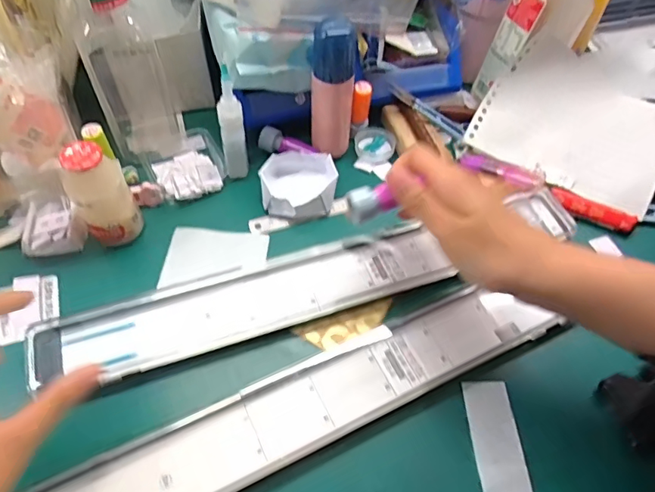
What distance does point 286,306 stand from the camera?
0.404 meters

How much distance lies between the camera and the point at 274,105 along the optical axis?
49.2 centimetres

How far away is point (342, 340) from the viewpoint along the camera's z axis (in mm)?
395

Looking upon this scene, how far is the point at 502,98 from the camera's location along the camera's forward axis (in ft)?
1.633

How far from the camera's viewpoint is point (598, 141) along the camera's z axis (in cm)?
50.1

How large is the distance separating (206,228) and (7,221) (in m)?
0.178

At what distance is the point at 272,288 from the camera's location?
0.415 meters

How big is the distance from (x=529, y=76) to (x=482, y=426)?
33.6 cm

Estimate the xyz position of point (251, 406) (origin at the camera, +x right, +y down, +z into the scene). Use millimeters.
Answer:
(-54, 113, 359)

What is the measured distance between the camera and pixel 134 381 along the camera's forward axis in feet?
1.190

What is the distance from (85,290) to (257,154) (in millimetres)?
202

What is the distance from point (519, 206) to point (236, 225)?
26.3cm

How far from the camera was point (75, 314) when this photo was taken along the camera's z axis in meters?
0.405

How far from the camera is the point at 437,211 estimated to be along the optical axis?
0.329m

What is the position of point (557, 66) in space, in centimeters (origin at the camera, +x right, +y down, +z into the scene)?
(22.5, -17.5, 49.7)

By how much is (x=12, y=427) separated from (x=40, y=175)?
23.7 cm

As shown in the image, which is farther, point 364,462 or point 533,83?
point 533,83

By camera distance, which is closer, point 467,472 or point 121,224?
point 467,472

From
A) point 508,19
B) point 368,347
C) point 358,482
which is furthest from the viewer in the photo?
point 508,19

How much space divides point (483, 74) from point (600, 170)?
0.153 metres

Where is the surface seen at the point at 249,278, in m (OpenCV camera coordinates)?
(-0.065, 0.027, 0.424)

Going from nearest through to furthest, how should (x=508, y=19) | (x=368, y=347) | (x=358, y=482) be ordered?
(x=358, y=482)
(x=368, y=347)
(x=508, y=19)

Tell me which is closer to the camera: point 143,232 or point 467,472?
point 467,472
